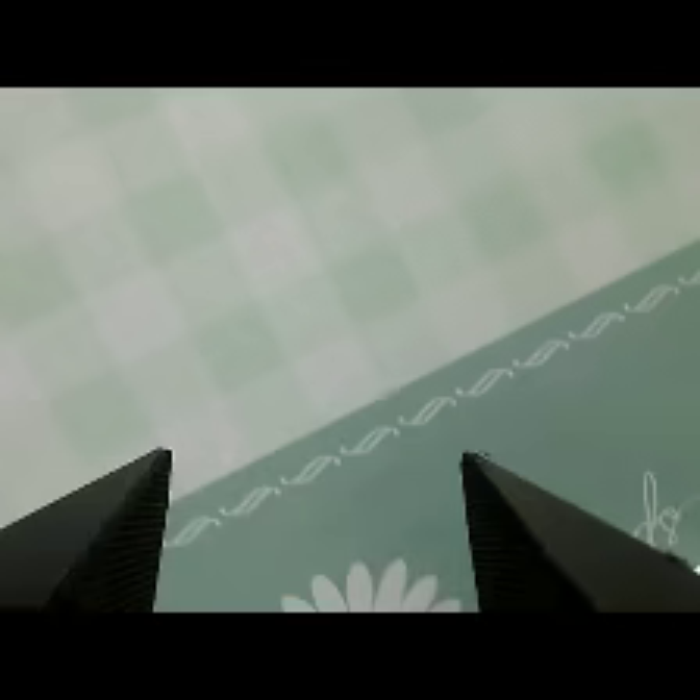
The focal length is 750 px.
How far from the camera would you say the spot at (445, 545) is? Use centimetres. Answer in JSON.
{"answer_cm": 40.2}
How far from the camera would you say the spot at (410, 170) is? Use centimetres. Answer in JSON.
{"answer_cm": 39.8}
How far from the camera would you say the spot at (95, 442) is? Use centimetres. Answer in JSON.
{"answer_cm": 37.9}
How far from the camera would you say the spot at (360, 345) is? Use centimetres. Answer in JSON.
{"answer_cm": 39.5}
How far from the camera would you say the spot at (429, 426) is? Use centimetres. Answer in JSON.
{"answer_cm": 40.0}
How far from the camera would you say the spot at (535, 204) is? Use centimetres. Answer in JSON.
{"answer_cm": 40.6}
